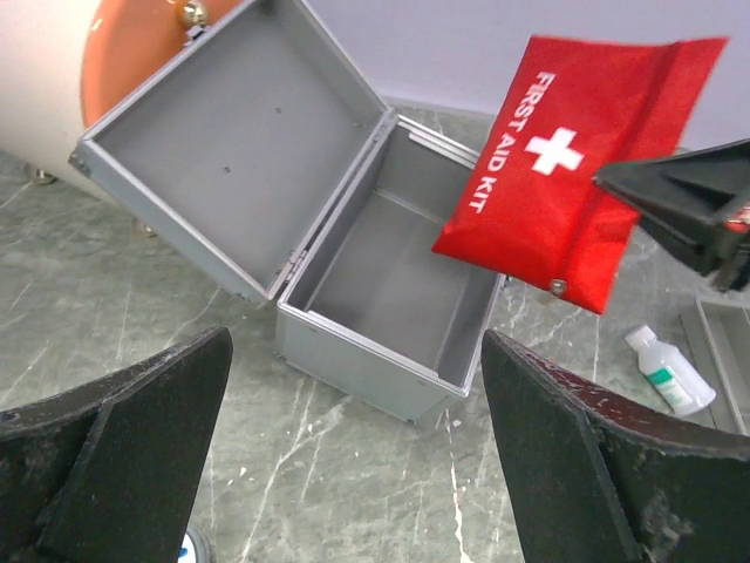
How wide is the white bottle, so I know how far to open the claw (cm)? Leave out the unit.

4.4

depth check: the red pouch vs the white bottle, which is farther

white bottle

